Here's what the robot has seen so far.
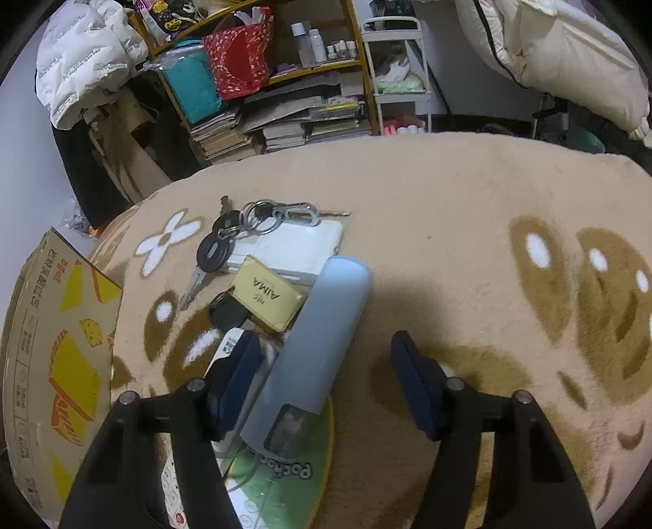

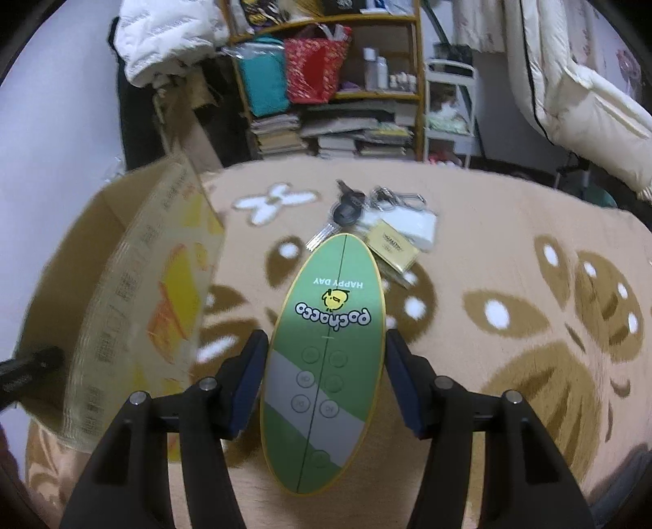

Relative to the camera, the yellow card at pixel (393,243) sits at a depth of 8.6 in.
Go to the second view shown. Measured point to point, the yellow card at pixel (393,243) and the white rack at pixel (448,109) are 34.2 in apart.
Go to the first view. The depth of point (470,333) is 4.7 in.
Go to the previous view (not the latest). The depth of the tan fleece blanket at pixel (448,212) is 6.7 in.
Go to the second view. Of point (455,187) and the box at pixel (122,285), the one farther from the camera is point (455,187).
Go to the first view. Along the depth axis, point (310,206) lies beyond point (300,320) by 1.8 in.
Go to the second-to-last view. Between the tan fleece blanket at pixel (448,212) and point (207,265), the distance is 7.2 in.
